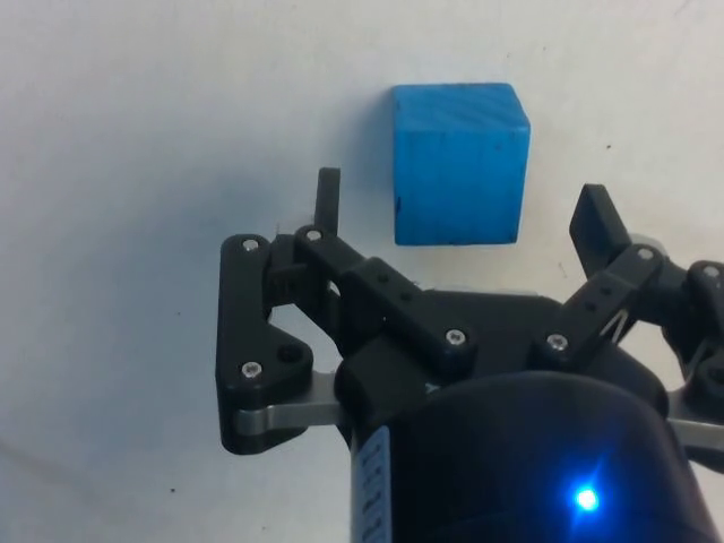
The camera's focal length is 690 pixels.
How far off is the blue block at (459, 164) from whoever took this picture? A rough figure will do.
The camera is 26cm from the blue block at (459, 164).

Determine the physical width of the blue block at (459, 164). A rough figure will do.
My estimate is 5cm.

